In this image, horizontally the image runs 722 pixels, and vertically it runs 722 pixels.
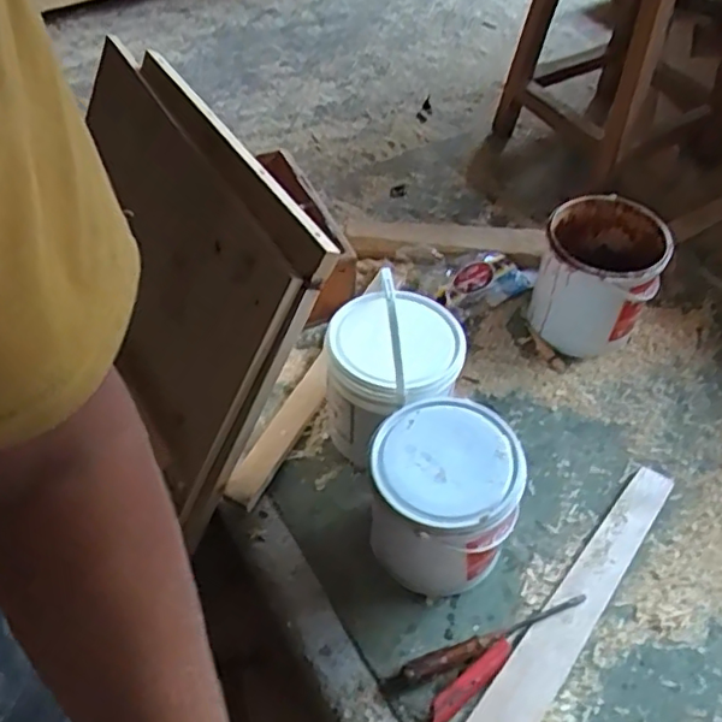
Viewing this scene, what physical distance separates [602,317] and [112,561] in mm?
951

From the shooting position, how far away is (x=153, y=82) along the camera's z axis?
1123 millimetres

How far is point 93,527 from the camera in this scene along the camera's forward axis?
309 mm

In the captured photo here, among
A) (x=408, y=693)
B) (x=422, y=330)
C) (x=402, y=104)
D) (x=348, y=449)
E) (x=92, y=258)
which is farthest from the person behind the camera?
(x=402, y=104)

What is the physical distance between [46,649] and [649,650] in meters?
0.787

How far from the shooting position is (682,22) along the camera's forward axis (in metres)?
1.693

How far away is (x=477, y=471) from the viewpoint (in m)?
0.824

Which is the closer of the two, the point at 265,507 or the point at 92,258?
the point at 92,258

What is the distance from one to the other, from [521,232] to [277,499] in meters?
0.662

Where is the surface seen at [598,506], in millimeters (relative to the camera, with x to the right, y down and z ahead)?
(336, 205, 1011)

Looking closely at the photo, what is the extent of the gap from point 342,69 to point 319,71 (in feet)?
0.246

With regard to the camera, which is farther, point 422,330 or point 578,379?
point 578,379

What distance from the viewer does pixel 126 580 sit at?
316mm

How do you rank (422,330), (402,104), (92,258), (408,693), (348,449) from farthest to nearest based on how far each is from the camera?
1. (402,104)
2. (348,449)
3. (422,330)
4. (408,693)
5. (92,258)

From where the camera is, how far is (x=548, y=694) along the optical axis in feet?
2.762

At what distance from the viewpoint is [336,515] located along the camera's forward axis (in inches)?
40.41

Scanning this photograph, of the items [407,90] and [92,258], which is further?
[407,90]

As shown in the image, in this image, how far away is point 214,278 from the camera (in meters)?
0.954

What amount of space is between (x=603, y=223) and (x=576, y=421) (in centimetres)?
33.9

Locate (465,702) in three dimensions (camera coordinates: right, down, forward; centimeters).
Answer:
(12.2, 40.1, 84.0)

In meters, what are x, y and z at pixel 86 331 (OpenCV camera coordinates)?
(-0.113, -0.012, 0.293)

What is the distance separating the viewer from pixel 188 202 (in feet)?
3.285

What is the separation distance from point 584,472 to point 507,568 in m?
0.199
